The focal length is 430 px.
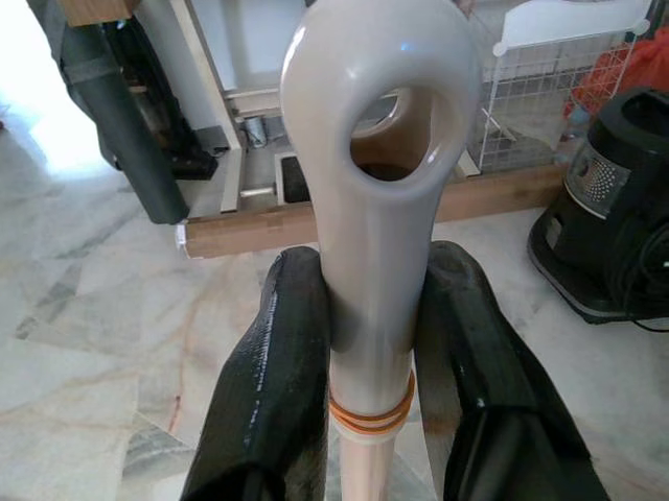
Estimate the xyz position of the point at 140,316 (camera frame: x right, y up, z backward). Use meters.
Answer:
(-0.479, -0.167, -1.014)

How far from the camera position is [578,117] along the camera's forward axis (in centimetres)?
119.7

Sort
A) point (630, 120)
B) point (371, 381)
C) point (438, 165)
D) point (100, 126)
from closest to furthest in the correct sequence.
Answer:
1. point (438, 165)
2. point (371, 381)
3. point (630, 120)
4. point (100, 126)

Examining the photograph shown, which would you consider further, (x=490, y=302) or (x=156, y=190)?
(x=156, y=190)

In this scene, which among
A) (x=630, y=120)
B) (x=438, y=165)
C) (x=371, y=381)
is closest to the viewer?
(x=438, y=165)

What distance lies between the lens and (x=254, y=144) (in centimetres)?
145.0

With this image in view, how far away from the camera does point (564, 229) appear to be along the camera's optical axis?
0.897m

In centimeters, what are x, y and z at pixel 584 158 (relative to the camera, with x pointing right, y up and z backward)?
(48.0, 17.6, -83.0)

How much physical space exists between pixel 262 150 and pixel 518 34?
84.2cm

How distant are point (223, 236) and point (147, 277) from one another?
22.8 cm

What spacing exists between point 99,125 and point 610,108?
1.130 metres

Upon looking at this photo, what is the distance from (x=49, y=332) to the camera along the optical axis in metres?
1.008

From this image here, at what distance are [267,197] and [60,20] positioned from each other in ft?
1.985

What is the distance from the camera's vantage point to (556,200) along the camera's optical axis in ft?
3.066

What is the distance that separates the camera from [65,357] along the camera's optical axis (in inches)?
37.71

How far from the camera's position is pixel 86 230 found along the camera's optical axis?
4.098ft

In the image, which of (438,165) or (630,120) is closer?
(438,165)

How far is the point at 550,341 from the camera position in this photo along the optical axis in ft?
2.907

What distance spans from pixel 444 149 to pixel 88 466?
3.253ft

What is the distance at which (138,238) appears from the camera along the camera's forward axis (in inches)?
47.28

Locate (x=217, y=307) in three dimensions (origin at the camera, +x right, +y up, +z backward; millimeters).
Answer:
(-290, -142, -1008)

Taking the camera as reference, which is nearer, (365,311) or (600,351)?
(365,311)

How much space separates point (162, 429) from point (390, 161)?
3.022 ft
